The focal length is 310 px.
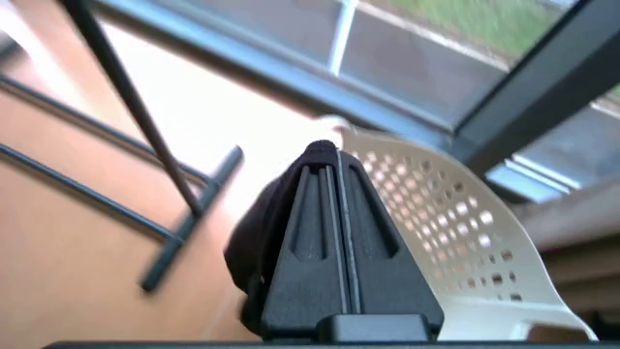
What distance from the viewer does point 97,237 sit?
657mm

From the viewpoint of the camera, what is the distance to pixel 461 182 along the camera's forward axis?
0.53 m

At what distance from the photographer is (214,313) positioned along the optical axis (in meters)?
0.63

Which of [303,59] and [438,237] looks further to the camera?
[303,59]

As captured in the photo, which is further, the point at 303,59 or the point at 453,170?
the point at 303,59

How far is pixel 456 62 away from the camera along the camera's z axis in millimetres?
687

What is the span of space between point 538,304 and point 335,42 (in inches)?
26.32

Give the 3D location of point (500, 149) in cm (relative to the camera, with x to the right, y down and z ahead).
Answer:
(37.8, -4.8, 62.1)

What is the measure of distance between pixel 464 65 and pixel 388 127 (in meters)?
0.24

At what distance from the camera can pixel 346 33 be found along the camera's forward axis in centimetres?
74.8

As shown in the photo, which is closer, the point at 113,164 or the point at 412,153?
the point at 412,153

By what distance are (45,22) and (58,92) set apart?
10.26 inches

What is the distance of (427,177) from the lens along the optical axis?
0.57 m

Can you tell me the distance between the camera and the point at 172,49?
0.91 m

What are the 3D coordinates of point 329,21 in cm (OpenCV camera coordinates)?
(4.7, -35.9, 74.0)

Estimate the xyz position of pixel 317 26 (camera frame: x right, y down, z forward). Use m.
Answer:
(0.018, -0.358, 0.763)

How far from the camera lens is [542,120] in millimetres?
539

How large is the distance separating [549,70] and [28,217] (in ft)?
3.39

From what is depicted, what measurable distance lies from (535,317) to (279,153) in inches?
23.63

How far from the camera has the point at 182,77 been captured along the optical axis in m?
0.87

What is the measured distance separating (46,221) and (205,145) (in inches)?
14.50
